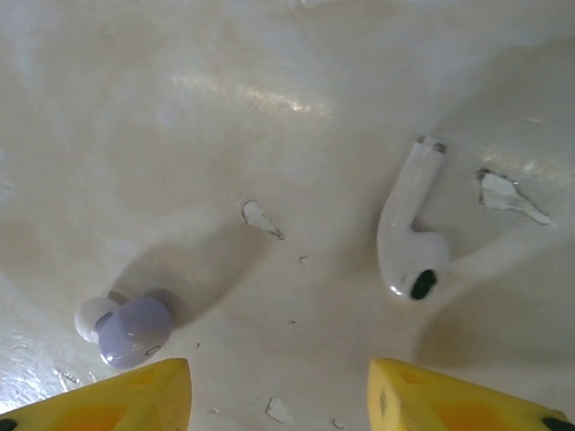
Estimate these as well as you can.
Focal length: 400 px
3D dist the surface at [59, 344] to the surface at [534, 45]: 0.143 meters
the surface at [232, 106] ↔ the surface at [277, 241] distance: 0.032 meters
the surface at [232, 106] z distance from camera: 0.088 meters
